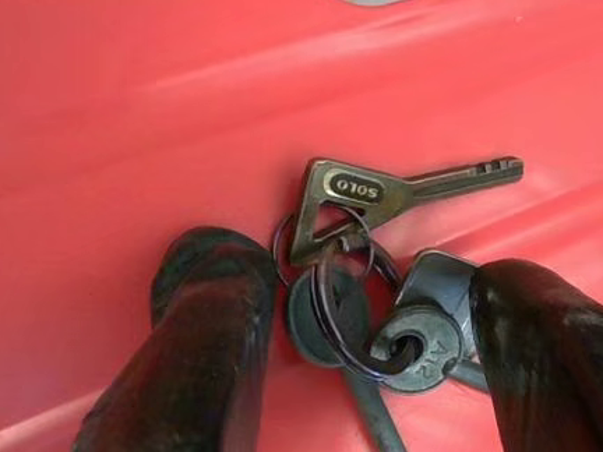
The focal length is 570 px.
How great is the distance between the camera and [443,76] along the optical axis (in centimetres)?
12.0

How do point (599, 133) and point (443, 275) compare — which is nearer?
point (443, 275)

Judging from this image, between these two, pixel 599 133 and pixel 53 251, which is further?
pixel 599 133

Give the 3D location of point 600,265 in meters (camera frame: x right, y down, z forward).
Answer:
(0.075, 0.010, 0.136)

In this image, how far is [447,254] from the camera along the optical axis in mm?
110

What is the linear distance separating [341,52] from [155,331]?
6.9 cm

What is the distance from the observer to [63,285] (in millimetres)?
100

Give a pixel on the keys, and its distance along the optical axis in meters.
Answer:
[363,322], 0.108 meters

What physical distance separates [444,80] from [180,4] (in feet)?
0.183

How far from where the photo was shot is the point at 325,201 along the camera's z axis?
0.109m

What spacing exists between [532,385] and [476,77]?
0.243 ft

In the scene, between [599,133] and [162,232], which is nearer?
[162,232]

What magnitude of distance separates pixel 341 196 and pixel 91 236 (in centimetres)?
4.6

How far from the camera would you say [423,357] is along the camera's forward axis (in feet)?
0.350

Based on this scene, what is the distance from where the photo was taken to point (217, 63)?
10.6 cm

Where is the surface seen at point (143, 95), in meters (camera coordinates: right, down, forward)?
(-0.028, -0.023, 0.103)

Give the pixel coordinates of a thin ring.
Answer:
(323, 311)

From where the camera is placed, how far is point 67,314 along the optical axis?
10.0 cm

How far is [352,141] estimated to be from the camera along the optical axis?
11.6 centimetres
